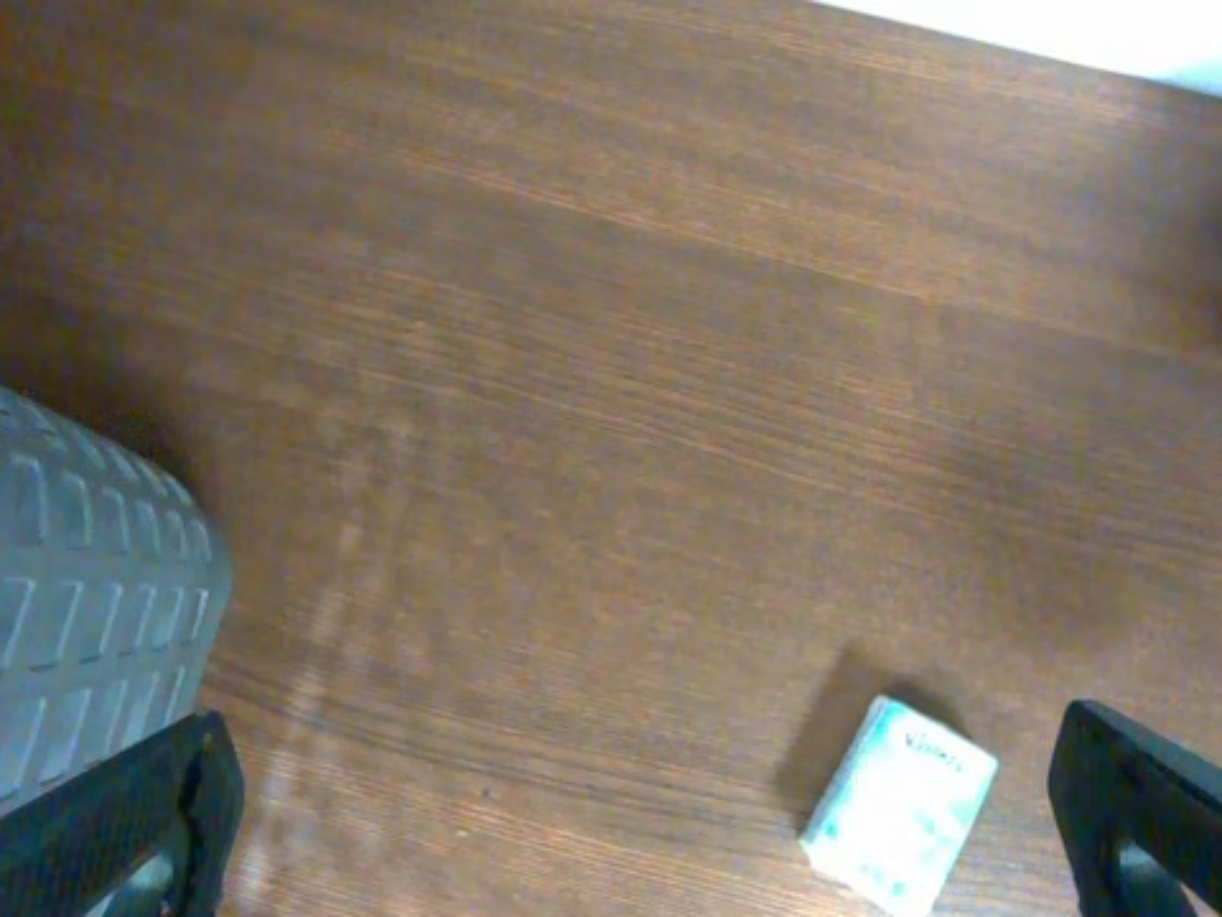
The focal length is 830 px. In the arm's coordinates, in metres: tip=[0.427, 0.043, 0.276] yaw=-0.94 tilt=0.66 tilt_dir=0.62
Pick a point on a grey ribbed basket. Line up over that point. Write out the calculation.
Grey ribbed basket: at (34, 564)
Spot straight below the gripper: (642, 662)
Error right in the picture ~ -0.166 m
Error up in the picture ~ 0.030 m
Picture right, in the arm's axes = (cos(yaw), sin(yaw)) = (cos(-0.94), sin(-0.94)) = (0.590, -0.808)
Picture up, in the arm's axes = (-sin(yaw), cos(yaw)) = (0.808, 0.590)
Move = error right * picture right + error up * picture up = -0.166 * (0.590, -0.808) + 0.030 * (0.808, 0.590) = (-0.074, 0.152) m
New position = tip + move = (0.427, 0.043) + (-0.074, 0.152) = (0.353, 0.195) m
Length of the move = sqrt((-0.074)**2 + 0.152**2) = 0.169 m
Lined up already (within 0.02 m)? 0.169 >= 0.02, so no
